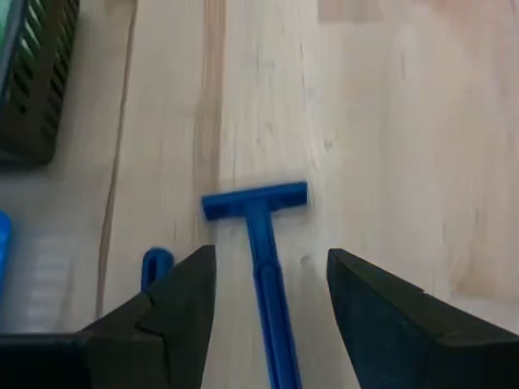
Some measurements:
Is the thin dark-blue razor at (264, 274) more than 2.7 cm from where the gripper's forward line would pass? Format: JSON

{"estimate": false}

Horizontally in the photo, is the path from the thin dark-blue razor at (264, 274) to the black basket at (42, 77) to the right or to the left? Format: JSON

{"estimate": "left"}

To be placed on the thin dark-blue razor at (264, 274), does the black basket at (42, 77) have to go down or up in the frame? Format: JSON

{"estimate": "down"}

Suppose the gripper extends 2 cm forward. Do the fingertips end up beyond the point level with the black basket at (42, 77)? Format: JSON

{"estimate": false}

